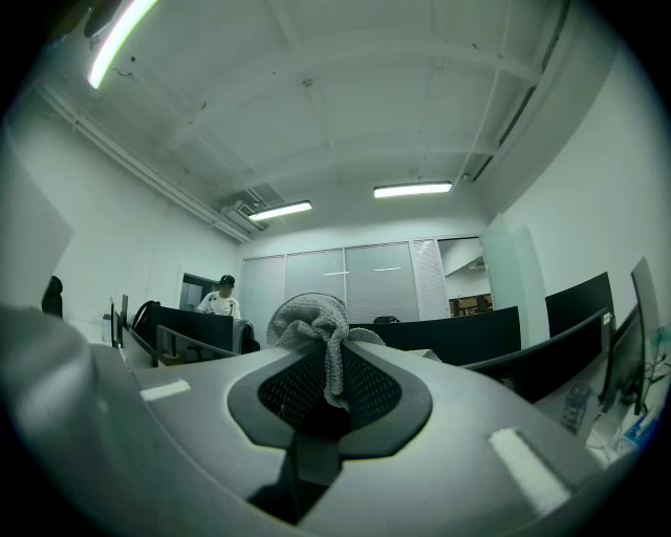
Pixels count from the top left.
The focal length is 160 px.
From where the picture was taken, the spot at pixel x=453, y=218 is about 2.52 metres away.
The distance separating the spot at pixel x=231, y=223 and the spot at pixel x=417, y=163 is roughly 3.85 metres.
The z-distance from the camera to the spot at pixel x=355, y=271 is 2.71 metres.
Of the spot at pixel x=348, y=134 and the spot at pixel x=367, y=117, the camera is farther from the spot at pixel x=348, y=134.
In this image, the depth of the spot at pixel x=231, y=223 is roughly 2.90 metres.
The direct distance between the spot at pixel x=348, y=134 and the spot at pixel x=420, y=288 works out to 2.65 metres.
